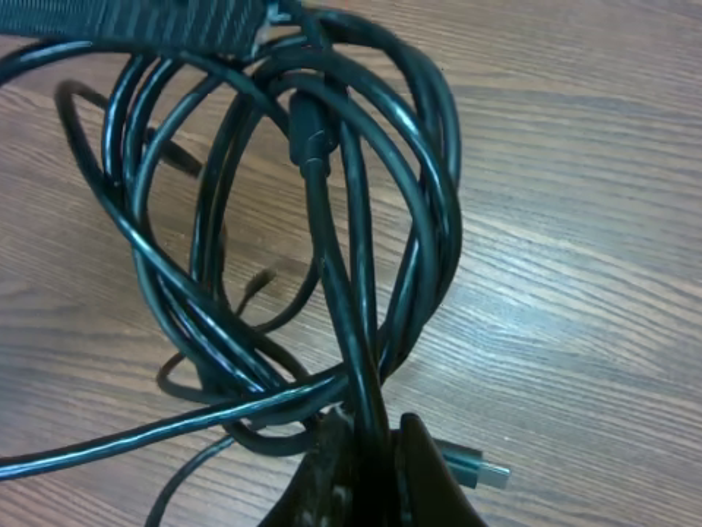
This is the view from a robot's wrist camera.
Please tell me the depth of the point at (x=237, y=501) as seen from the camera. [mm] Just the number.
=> 337
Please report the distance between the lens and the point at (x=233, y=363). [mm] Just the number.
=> 124
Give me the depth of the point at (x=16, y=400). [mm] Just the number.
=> 392
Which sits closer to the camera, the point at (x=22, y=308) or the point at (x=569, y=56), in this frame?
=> point at (x=569, y=56)
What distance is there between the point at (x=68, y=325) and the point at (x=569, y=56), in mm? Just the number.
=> 450
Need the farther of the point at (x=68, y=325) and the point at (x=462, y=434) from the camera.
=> point at (x=68, y=325)
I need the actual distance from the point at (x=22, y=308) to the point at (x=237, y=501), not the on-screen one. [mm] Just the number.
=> 240
